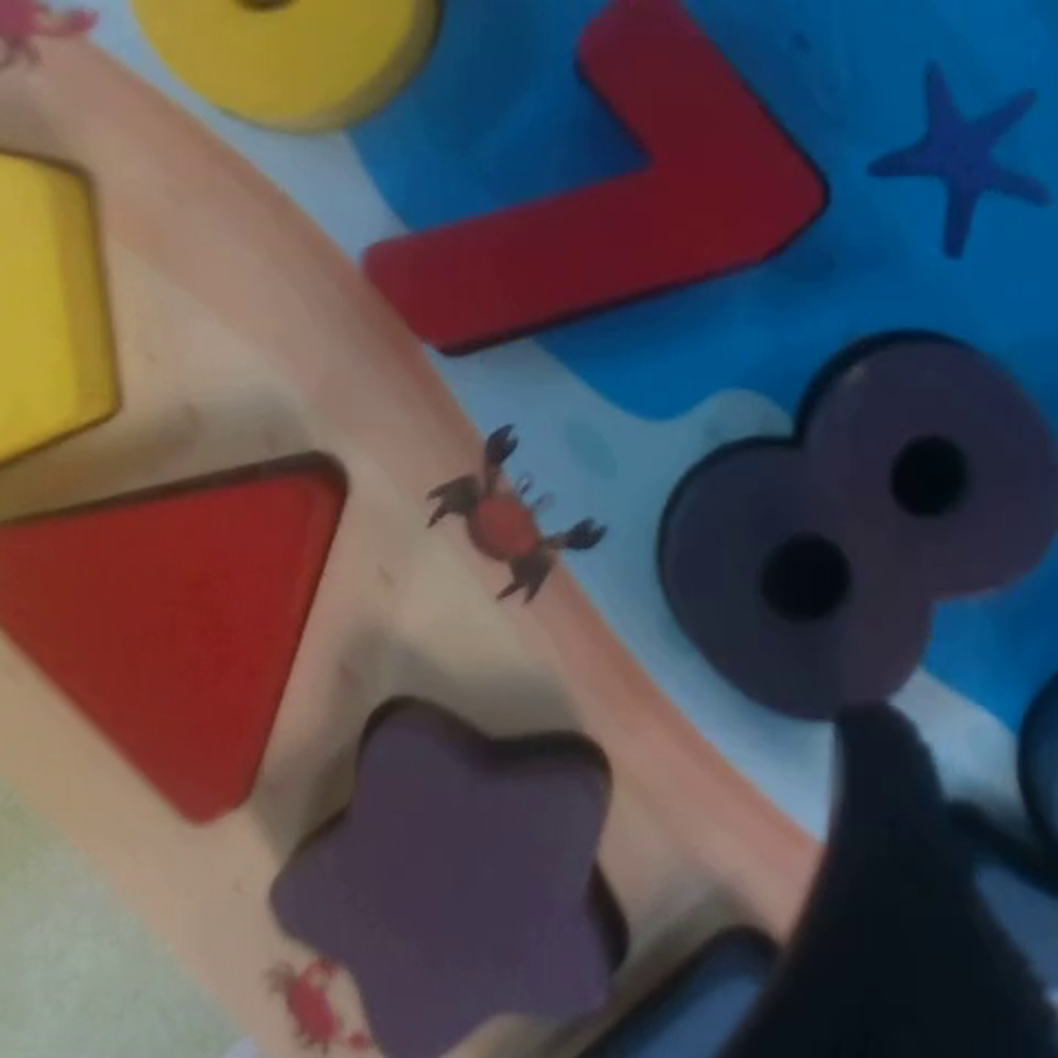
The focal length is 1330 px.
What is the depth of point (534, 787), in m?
0.14
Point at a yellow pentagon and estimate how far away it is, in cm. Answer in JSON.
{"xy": [29, 298], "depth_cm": 13.4}
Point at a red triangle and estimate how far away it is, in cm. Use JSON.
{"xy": [170, 616], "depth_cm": 13.6}
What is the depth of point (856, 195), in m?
0.14
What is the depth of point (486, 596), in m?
0.14
